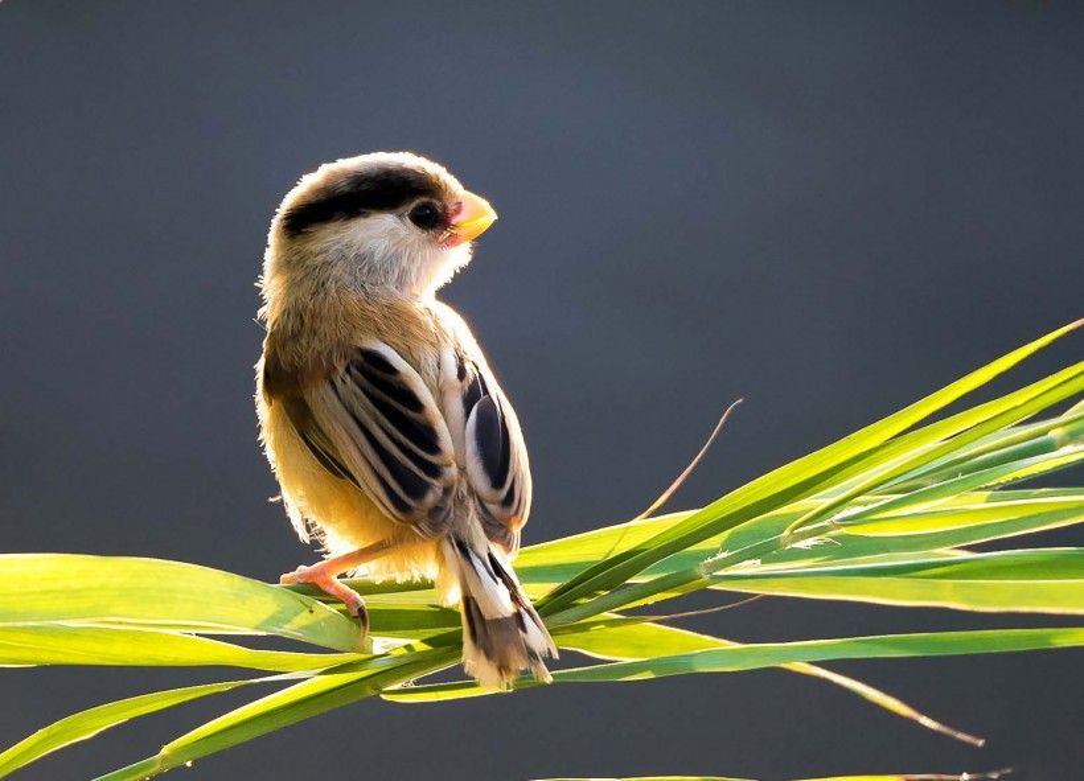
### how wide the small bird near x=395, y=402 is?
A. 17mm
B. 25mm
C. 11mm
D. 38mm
D

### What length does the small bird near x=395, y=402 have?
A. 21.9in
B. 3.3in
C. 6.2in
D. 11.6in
B

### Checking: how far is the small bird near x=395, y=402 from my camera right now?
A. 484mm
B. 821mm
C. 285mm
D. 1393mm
C

